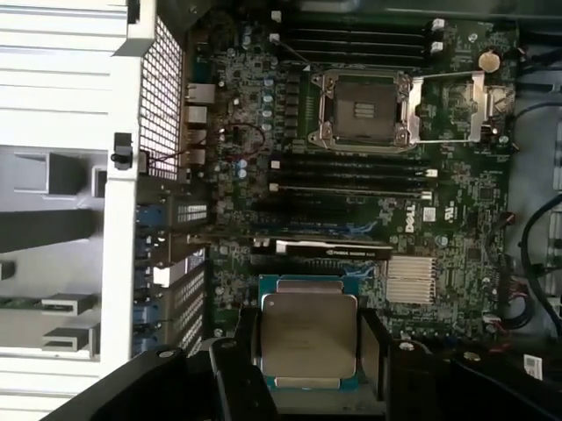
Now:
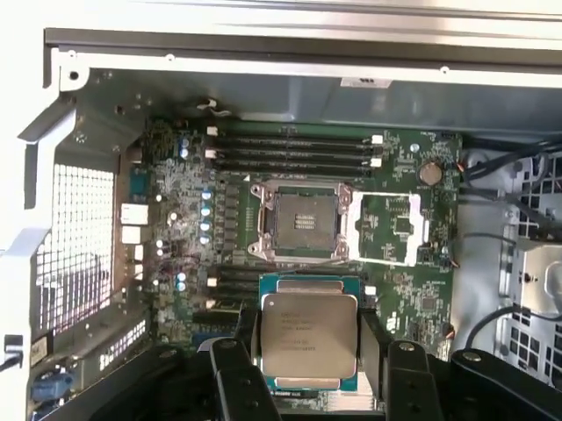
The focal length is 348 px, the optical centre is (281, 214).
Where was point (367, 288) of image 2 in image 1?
[429, 171]
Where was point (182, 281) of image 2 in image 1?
[243, 167]
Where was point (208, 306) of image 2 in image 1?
[271, 189]
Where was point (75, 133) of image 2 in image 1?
out of view
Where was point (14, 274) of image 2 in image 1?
[125, 74]
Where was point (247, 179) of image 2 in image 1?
[307, 69]
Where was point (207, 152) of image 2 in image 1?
[271, 35]
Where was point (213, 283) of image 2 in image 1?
[277, 166]
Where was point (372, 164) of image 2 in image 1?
[434, 48]
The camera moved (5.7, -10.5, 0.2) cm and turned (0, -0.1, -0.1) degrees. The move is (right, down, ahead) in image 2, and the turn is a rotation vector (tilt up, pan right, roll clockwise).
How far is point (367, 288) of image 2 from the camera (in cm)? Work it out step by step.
Match in image 1: (429, 171)
Lens distortion: small
Without the rotation = (429, 171) rotated by (0, 0.1, 0.1) degrees = (430, 171)
Disparity in y = 171 - 288 = -117 px
Pixels from centre = 171 - 214 = -43 px
Depth = (focal length × move down - pixels from centre × move ahead) / disparity = (348 × (-10.5) - (-43) × 0.2) / (-117) = (-3654 - (-8.6)) / (-117) = -3645.4 / (-117) = 31.2 cm
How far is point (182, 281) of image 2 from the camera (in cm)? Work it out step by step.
Match in image 1: (243, 167)
Lens distortion: small
Without the rotation = (243, 167) rotated by (0, 0.1, 0.1) degrees = (244, 167)
Disparity in y = 167 - 281 = -114 px
Pixels from centre = 167 - 214 = -47 px
Depth = (focal length × move down - pixels from centre × move ahead) / disparity = (348 × (-10.5) - (-47) × 0.2) / (-114) = (-3654 - (-9.4)) / (-114) = -3644.6 / (-114) = 32.0 cm
